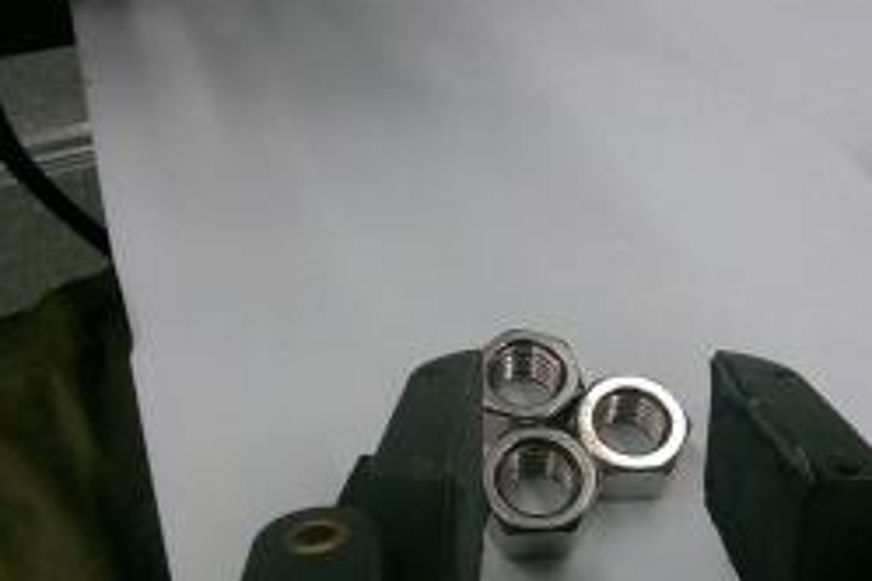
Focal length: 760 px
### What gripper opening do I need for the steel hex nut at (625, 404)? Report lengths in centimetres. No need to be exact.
2 centimetres

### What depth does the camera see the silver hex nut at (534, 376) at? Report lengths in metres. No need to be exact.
0.15 metres

